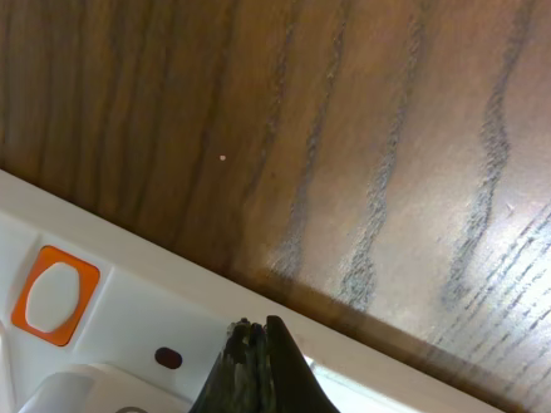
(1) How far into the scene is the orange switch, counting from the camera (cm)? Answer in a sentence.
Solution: The depth is 9.6 centimetres.
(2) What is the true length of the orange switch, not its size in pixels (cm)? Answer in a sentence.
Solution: I'd say 2.2 centimetres.
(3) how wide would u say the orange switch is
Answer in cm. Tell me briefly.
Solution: Maybe 1.5 centimetres.
